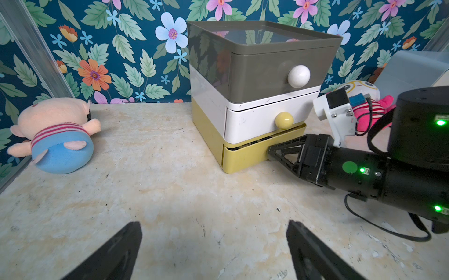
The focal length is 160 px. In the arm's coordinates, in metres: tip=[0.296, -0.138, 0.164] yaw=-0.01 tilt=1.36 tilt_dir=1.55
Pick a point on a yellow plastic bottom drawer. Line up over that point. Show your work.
Yellow plastic bottom drawer: at (242, 157)
Where the gripper would land: below the image
Offset right in the image ~ 0.056 m
Offset up in the image ~ 0.176 m
Image right, in the arm's axes = (cos(yaw), sin(yaw)) = (cos(-0.01), sin(-0.01)) = (1.000, -0.010)
Image up, in the arm's axes = (-sin(yaw), cos(yaw)) = (0.010, 1.000)
Move = offset right * image right + offset up * image up = 0.056 * (1.000, -0.010) + 0.176 * (0.010, 1.000) = (0.058, 0.175) m
Goal = tip + move = (0.296, -0.138) + (0.058, 0.175) = (0.354, 0.037) m
Length of the move = sqrt(0.058**2 + 0.175**2) = 0.184 m
Lined up before the move (within 0.02 m)? 0.184 >= 0.02, so no
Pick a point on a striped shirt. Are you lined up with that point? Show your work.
Striped shirt: at (58, 130)
Where the gripper would land: below the image
Offset right in the image ~ -0.279 m
Offset up in the image ~ 0.186 m
Image right, in the arm's axes = (cos(yaw), sin(yaw)) = (cos(-0.01), sin(-0.01)) = (1.000, -0.010)
Image up, in the arm's axes = (-sin(yaw), cos(yaw)) = (0.010, 1.000)
Move = offset right * image right + offset up * image up = -0.279 * (1.000, -0.010) + 0.186 * (0.010, 1.000) = (-0.277, 0.189) m
Goal = tip + move = (0.296, -0.138) + (-0.277, 0.189) = (0.019, 0.051) m
Length of the move = sqrt((-0.277)**2 + 0.189**2) = 0.335 m
Lined up (within 0.02 m)? 0.335 >= 0.02, so no
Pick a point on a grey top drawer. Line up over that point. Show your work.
Grey top drawer: at (267, 65)
Where the gripper would land: below the image
Offset right in the image ~ 0.065 m
Offset up in the image ~ 0.181 m
Image right, in the arm's axes = (cos(yaw), sin(yaw)) = (cos(-0.01), sin(-0.01)) = (1.000, -0.010)
Image up, in the arm's axes = (-sin(yaw), cos(yaw)) = (0.010, 1.000)
Move = offset right * image right + offset up * image up = 0.065 * (1.000, -0.010) + 0.181 * (0.010, 1.000) = (0.067, 0.180) m
Goal = tip + move = (0.296, -0.138) + (0.067, 0.180) = (0.363, 0.042) m
Length of the move = sqrt(0.067**2 + 0.180**2) = 0.192 m
Lined up before the move (within 0.02 m)? 0.192 >= 0.02, so no
